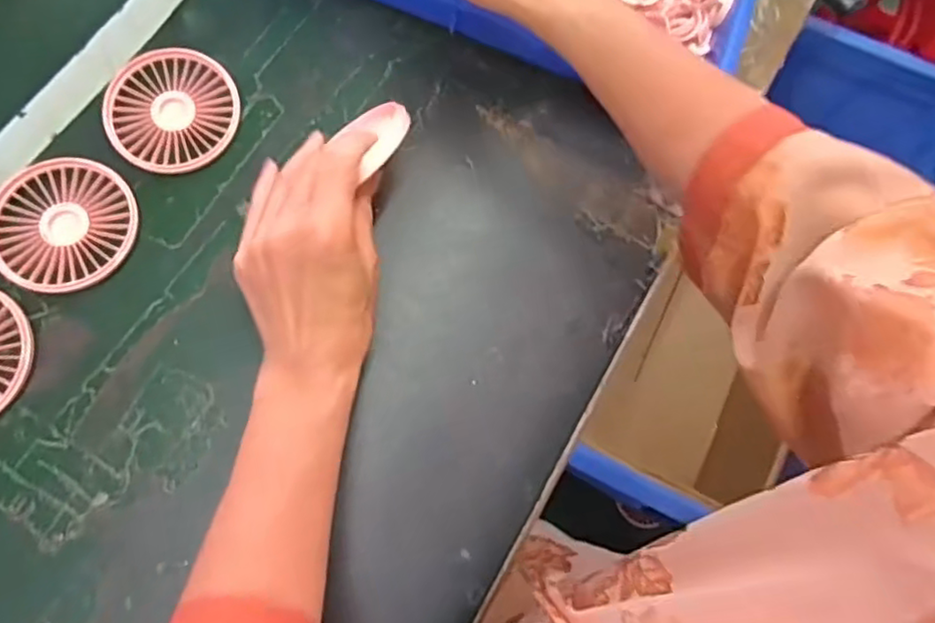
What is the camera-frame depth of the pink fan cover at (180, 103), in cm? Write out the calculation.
Edges: (101, 109), (242, 109)
Real size across the view ≈ 9.7 cm
Size in pixels = 242 − 101 = 141 px
Focal length ≈ 640 px
Distance from the camera = focal length × real size / size in pixels = 640 × 9.7 / 141 = 44.0 cm
